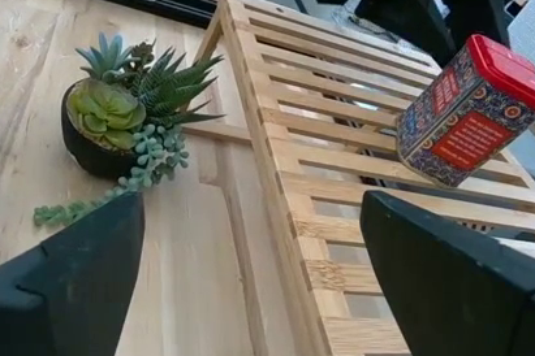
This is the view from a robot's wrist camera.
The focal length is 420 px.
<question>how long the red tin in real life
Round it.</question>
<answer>9 centimetres.</answer>
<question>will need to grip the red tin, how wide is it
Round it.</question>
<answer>6 centimetres.</answer>
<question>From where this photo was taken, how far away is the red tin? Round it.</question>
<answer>24 centimetres.</answer>
